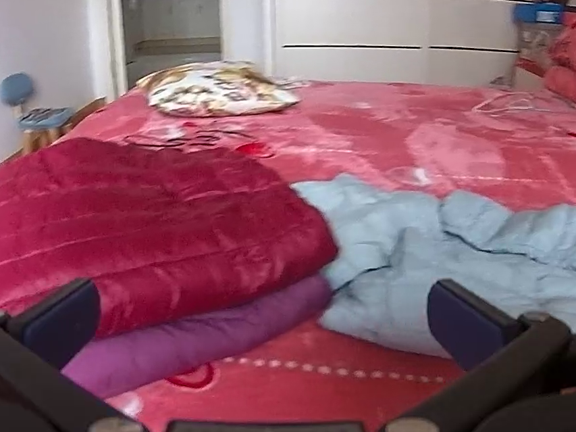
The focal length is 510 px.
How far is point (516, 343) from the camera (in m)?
0.079
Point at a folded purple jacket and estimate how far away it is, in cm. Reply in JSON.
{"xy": [202, 331], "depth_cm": 44.0}
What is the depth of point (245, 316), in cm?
46.5
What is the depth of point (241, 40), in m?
2.753
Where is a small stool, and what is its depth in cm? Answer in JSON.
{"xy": [36, 115], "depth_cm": 224.4}
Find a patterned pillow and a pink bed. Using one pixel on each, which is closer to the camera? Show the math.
Patterned pillow: pixel (222, 91), depth ≈ 121.8 cm
Pink bed: pixel (472, 138), depth ≈ 106.2 cm
Depths: 106.2 < 121.8
Answer: pink bed
